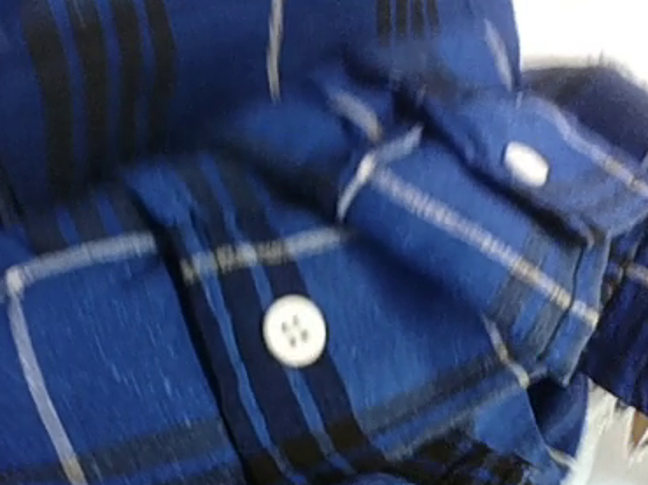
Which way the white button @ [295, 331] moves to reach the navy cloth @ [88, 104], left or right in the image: left.
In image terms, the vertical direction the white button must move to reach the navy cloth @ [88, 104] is up.
